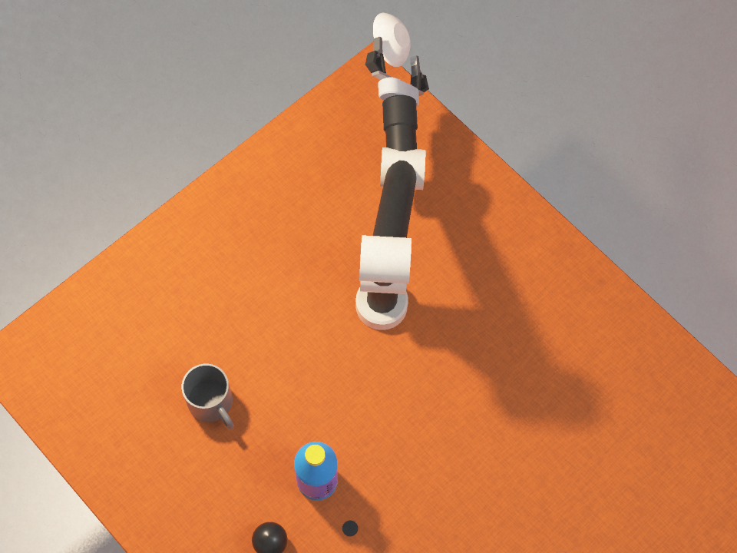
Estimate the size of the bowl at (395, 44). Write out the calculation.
Real size: about 9.4 cm
Opposite edges: (381, 13), (403, 62)
Size in pixels = sqrt((403 - 381)^2 + (62 - 13)^2) = 54 px
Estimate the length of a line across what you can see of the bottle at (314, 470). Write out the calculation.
Real size: about 6.4 cm
Opposite edges: (295, 472), (337, 469)
Size in pixels = sqrt((337 - 295)^2 + (472 - 469)^2) = 42 px
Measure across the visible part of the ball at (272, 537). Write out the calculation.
Real size: about 5.4 cm
Opposite edges: (252, 537), (286, 537)
Size in pixels = 286 - 252 = 34 px
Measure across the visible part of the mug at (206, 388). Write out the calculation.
Real size: about 9.5 cm
Opposite edges: (205, 364), (208, 421)
Size in pixels = sqrt((208 - 205)^2 + (421 - 364)^2) = 57 px
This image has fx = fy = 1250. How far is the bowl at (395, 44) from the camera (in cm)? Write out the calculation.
Depth = focal length * real size / size in pixels = 1250 * 9.4 / 54 = 217.6 cm
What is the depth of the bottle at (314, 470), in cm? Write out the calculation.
Depth = focal length * real size / size in pixels = 1250 * 6.4 / 42 = 190.5 cm
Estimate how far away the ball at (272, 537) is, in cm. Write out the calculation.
Depth = focal length * real size / size in pixels = 1250 * 5.4 / 34 = 198.5 cm
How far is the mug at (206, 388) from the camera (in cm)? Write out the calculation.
Depth = focal length * real size / size in pixels = 1250 * 9.5 / 57 = 208.3 cm
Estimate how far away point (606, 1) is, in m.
3.529
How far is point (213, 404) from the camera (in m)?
2.100
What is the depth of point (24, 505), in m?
2.949
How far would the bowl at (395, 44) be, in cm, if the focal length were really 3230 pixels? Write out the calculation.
Depth = focal length * real size / size in pixels = 3230 * 9.4 / 54 = 562.3 cm
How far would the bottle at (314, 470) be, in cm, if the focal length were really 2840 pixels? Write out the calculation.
Depth = focal length * real size / size in pixels = 2840 * 6.4 / 42 = 432.8 cm
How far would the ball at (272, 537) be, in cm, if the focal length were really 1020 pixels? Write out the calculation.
Depth = focal length * real size / size in pixels = 1020 * 5.4 / 34 = 162.0 cm
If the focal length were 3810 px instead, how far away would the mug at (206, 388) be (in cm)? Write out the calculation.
Depth = focal length * real size / size in pixels = 3810 * 9.5 / 57 = 635.0 cm
